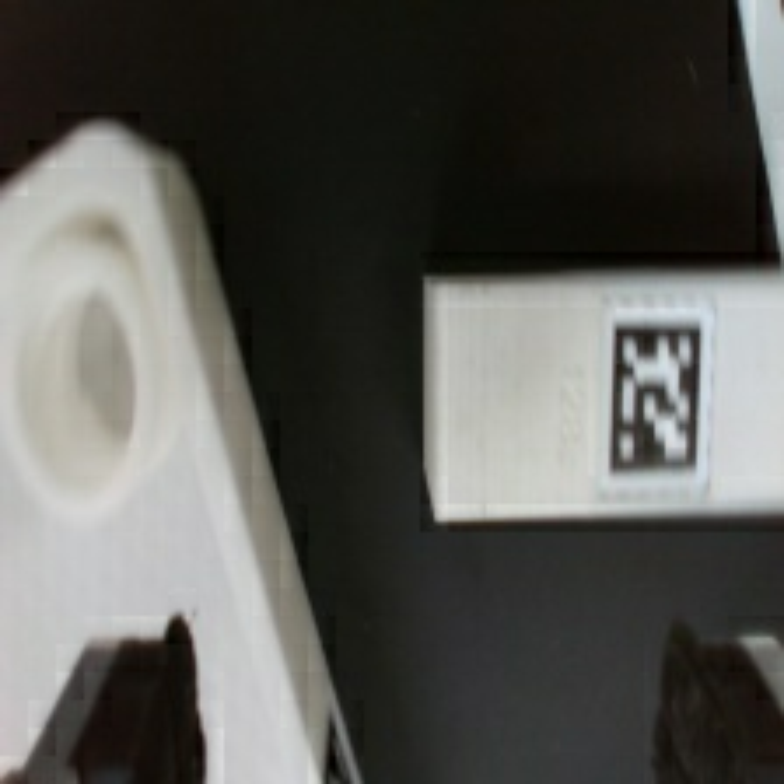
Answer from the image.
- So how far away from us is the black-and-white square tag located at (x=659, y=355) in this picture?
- 123 millimeters
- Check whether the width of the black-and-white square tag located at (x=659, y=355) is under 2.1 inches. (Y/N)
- Y
